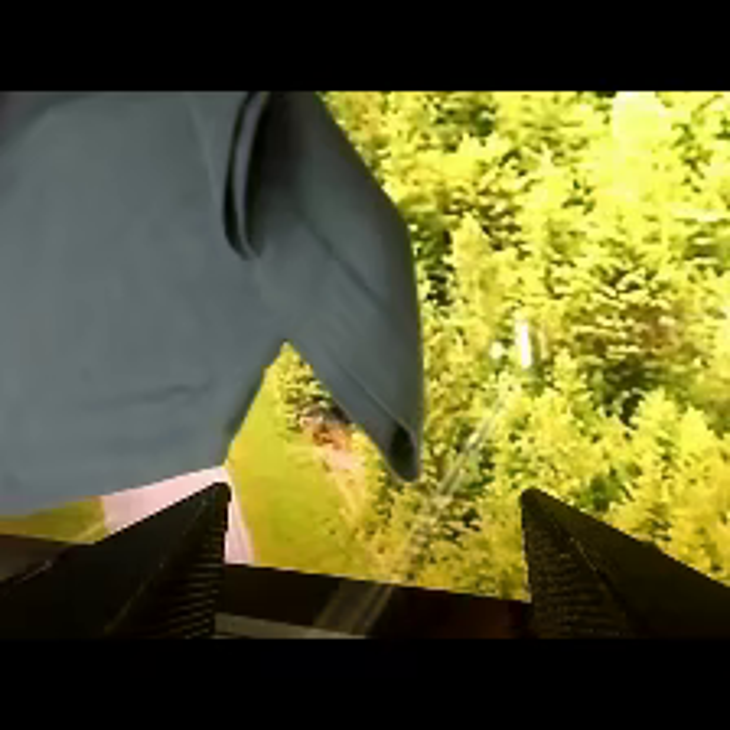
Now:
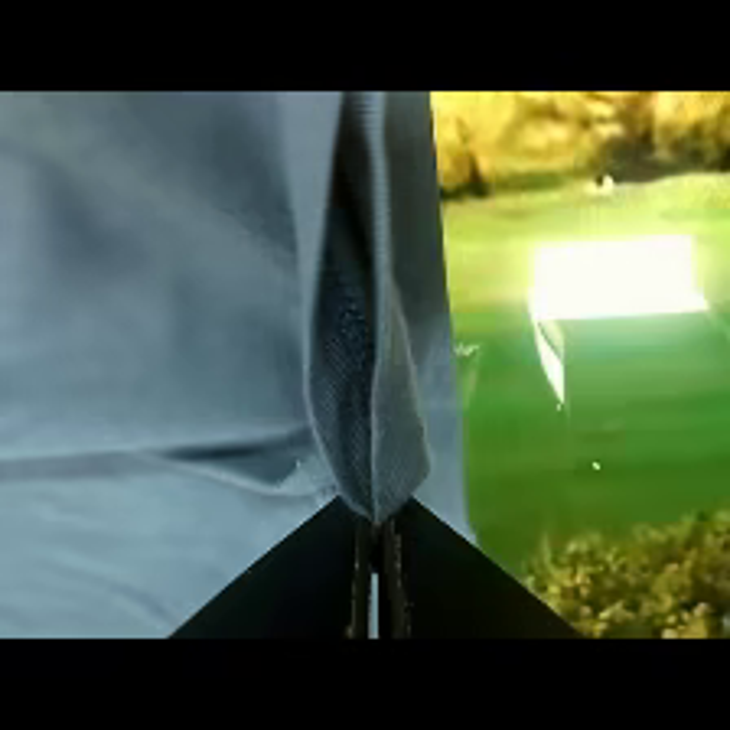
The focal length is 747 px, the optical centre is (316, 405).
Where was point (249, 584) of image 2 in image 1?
on the gripper
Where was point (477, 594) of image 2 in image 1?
on the gripper
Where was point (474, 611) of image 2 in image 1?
on the gripper
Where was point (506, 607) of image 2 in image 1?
on the gripper
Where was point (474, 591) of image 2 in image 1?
on the gripper
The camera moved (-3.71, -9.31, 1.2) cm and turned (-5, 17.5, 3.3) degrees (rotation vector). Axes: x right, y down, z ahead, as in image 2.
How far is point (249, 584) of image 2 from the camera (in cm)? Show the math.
Same point in image 1: it moves with the camera, so can't triangulate
Depth by eye ≈ 11.8 cm
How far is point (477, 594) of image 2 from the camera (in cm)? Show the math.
Same point in image 1: it moves with the camera, so can't triangulate
Depth by eye ≈ 11.6 cm
